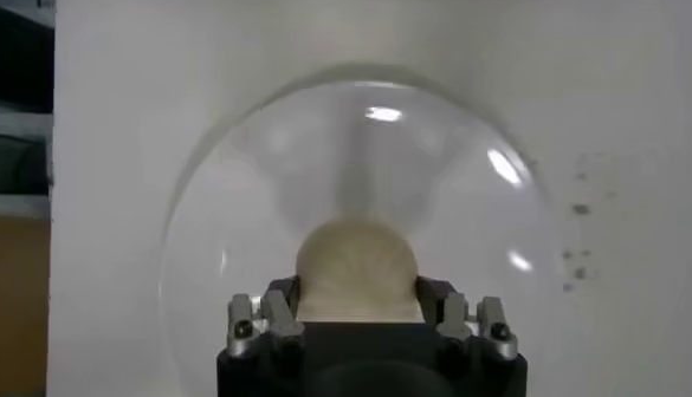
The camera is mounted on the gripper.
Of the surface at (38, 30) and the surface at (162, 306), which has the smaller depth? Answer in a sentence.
Comparing how far the surface at (38, 30) and the surface at (162, 306) are from the camera, the nearer is the surface at (162, 306).
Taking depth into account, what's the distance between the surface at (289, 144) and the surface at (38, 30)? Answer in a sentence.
The 3D distance between the surface at (289, 144) and the surface at (38, 30) comes to 76.2 centimeters.
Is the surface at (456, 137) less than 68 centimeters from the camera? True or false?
true
